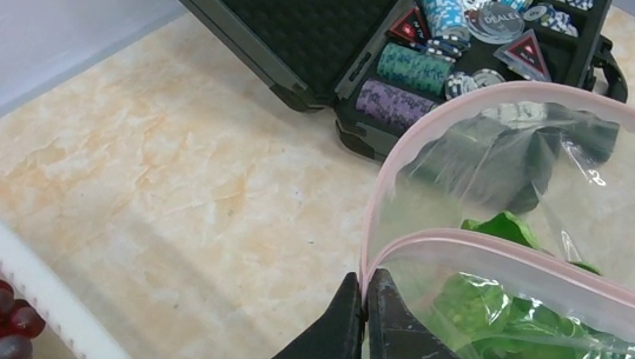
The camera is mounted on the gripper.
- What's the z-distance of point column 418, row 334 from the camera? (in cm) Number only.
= 9.3
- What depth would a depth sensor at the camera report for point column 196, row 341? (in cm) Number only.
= 42.6
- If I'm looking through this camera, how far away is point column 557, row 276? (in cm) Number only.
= 13.9
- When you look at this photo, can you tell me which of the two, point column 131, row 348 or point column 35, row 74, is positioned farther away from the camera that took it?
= point column 35, row 74
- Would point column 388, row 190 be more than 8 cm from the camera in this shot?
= Yes
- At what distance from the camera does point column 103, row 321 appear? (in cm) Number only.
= 44.0
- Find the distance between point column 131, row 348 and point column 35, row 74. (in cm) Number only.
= 35.4
